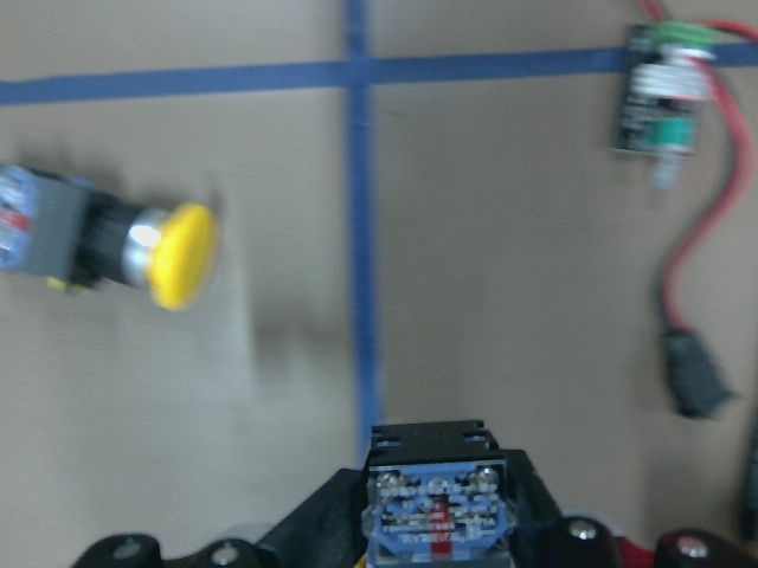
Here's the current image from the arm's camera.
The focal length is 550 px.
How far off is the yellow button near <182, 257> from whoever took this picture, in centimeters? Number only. 18.9
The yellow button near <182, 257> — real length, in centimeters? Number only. 3.7
